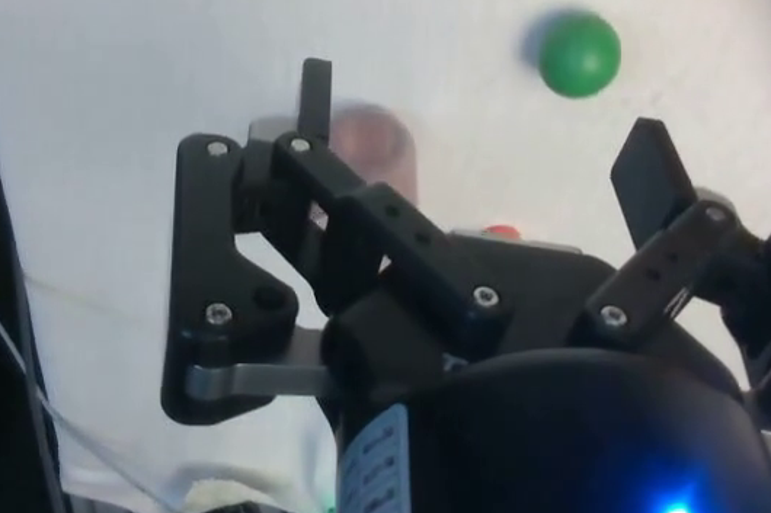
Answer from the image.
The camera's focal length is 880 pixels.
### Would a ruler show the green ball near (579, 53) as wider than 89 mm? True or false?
False

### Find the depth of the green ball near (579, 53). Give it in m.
Approx. 0.458 m

